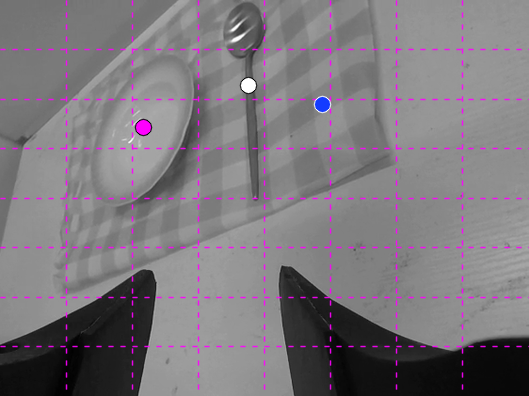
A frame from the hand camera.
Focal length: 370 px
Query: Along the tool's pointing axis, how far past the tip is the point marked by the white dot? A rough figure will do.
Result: 10 inches.
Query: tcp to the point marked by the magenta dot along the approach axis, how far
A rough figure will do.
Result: 12 inches.
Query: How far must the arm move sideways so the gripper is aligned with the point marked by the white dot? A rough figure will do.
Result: Right 1 inch.
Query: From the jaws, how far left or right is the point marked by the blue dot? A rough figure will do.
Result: Right 3 inches.
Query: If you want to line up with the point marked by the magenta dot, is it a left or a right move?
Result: Left.
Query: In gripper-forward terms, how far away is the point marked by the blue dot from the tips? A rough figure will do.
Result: 7 inches.
